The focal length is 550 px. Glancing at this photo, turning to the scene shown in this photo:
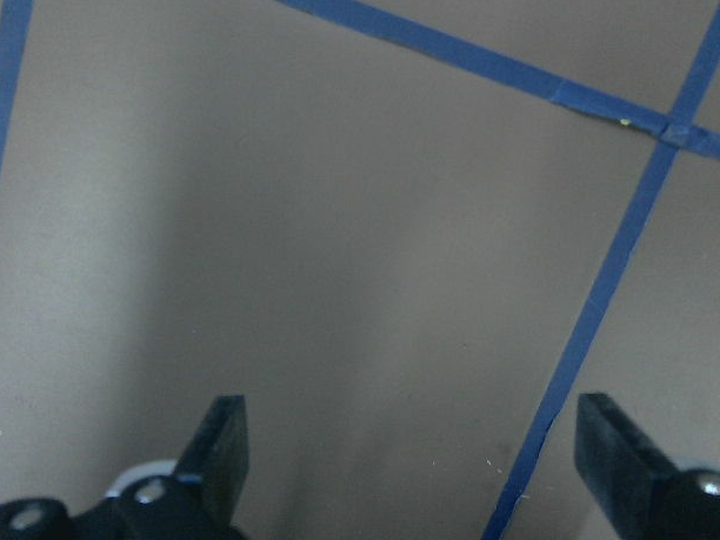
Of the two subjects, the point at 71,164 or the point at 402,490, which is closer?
the point at 71,164

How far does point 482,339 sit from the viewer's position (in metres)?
0.229

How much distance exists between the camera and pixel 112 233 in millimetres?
215

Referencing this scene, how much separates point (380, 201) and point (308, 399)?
88 mm

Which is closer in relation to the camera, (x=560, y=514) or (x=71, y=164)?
(x=71, y=164)

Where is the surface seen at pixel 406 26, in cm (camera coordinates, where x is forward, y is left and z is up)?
(20.2, -1.7, 9.0)

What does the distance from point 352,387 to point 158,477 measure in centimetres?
13.2

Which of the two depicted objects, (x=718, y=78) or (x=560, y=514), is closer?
(x=718, y=78)

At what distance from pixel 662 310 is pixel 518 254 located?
6.8 centimetres

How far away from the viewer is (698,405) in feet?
0.785

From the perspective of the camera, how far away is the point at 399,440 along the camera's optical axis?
239mm

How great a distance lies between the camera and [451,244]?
22.0 centimetres

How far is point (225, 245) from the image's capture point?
218 mm

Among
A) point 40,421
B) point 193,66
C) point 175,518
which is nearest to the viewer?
point 175,518

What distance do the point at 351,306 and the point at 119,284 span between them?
0.303 feet

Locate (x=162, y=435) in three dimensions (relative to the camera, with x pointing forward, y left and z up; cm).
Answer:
(23.5, 8.3, -7.0)

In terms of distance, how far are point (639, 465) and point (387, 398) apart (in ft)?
0.446

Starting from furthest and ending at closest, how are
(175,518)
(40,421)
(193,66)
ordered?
(40,421) > (193,66) > (175,518)

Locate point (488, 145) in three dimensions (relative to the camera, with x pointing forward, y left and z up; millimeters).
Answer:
(212, -50, 48)

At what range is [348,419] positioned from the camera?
0.773ft

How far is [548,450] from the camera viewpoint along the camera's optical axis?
9.52 inches

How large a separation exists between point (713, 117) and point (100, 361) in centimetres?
26.4

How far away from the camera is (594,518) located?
0.251 meters
